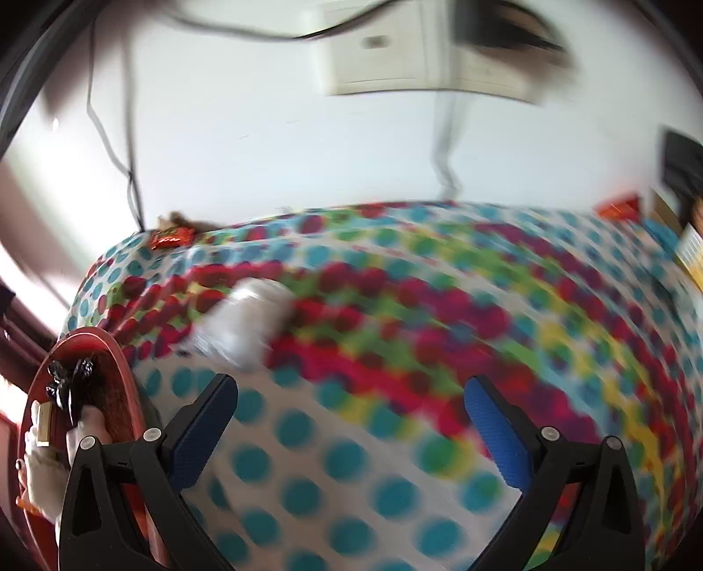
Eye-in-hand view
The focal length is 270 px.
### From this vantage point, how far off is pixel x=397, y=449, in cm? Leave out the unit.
12.7

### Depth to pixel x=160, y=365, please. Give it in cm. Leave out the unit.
17.8

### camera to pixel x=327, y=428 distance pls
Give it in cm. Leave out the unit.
14.0

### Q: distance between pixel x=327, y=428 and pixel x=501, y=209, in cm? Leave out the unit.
25.0

